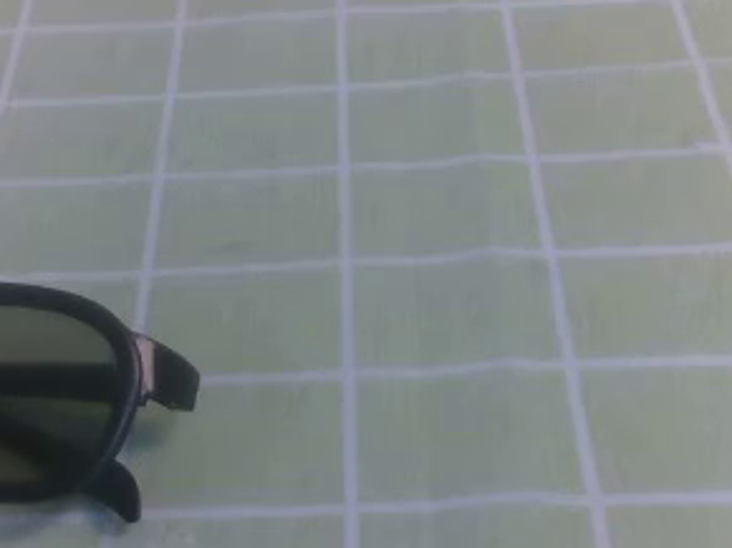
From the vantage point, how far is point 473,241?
0.397m

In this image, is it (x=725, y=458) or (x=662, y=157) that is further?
(x=662, y=157)

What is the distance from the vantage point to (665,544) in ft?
1.032

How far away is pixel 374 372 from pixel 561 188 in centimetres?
8.9

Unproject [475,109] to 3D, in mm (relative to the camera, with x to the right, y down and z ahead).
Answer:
(31, -47, 446)

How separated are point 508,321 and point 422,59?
12.6cm

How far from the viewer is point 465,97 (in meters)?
0.451

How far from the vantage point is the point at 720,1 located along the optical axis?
488mm

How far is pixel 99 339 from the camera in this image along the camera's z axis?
32.3 centimetres

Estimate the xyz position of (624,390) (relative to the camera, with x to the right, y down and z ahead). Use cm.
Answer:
(5.9, 2.7, 35.1)

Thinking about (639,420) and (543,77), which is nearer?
(639,420)

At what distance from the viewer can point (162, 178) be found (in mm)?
423

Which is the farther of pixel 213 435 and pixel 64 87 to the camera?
pixel 64 87

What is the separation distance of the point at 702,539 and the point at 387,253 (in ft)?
0.385

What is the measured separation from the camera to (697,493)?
0.325 m

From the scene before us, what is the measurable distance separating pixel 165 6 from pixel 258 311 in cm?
16.1

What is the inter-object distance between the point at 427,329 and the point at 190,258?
0.067 m

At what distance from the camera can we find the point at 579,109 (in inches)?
17.49

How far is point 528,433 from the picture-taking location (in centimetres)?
34.1

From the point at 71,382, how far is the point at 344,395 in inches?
2.55

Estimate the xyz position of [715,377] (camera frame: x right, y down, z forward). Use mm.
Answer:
(80, 24, 354)
